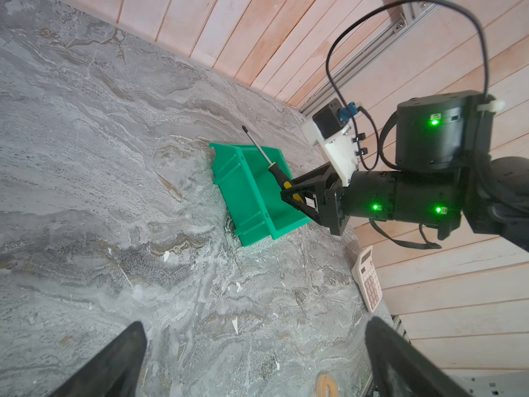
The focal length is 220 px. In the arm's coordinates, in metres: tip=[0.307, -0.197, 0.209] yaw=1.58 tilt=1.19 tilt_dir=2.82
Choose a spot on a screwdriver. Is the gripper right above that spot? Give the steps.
Screwdriver: pixel (285, 182)
Spot straight below the gripper: (125, 354)
Error right in the picture ≈ 0.142 m
Error up in the picture ≈ 0.214 m
Picture right, in the arm's axes = (cos(yaw), sin(yaw)) = (cos(1.58), sin(1.58)) = (-0.009, 1.000)
Picture up, in the arm's axes = (-sin(yaw), cos(yaw)) = (-1.000, -0.009)
Move = error right × picture right + error up × picture up = 0.142 × (-0.009, 1.000) + 0.214 × (-1.000, -0.009) = (-0.215, 0.140) m
Target = tip + move = (0.307, -0.197) + (-0.215, 0.140) = (0.092, -0.057) m
Length of the move = √((-0.215)² + 0.140²) = 0.257 m
Lined up (within 0.02 m)? 0.257 ≥ 0.02, so no
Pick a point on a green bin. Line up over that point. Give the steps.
Green bin: pixel (263, 217)
Spot straight below the gripper: (125, 354)
Error right in the picture ≈ 0.119 m
Error up in the picture ≈ 0.159 m
Picture right, in the arm's axes = (cos(yaw), sin(yaw)) = (cos(1.58), sin(1.58)) = (-0.009, 1.000)
Picture up, in the arm's axes = (-sin(yaw), cos(yaw)) = (-1.000, -0.009)
Move = error right × picture right + error up × picture up = 0.119 × (-0.009, 1.000) + 0.159 × (-1.000, -0.009) = (-0.160, 0.118) m
Target = tip + move = (0.307, -0.197) + (-0.160, 0.118) = (0.147, -0.079) m
Length of the move = √((-0.160)² + 0.118²) = 0.199 m
Lined up already (within 0.02 m)? 0.199 ≥ 0.02, so no
